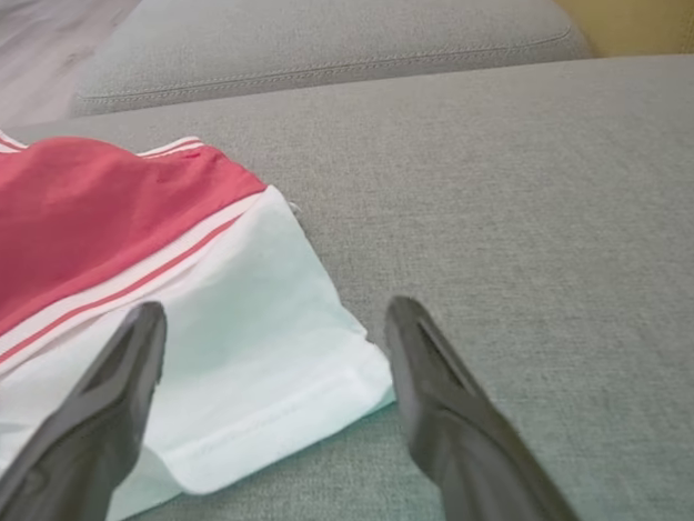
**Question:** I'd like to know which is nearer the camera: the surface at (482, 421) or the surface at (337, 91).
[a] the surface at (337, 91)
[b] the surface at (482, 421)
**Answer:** b

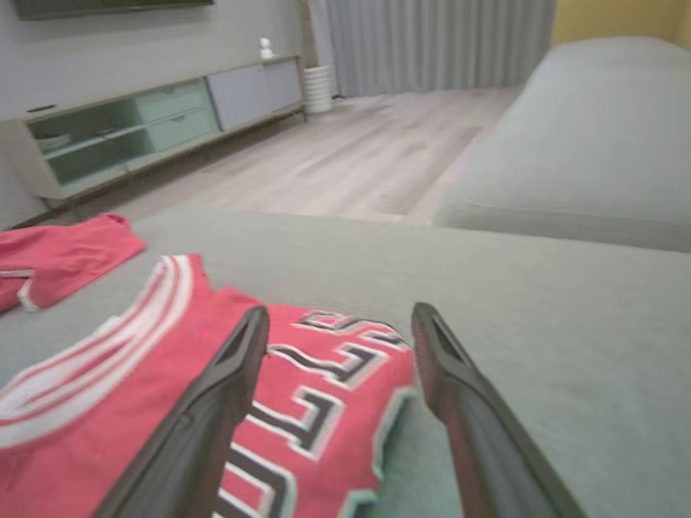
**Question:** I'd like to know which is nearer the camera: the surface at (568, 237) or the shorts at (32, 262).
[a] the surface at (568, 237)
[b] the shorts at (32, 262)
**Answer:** b

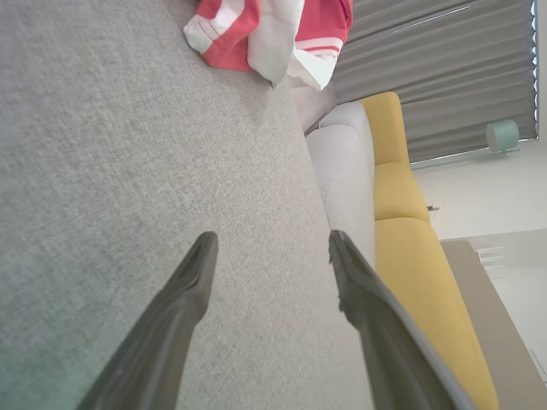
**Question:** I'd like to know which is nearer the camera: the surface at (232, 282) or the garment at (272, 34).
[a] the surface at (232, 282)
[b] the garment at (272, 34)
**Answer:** a

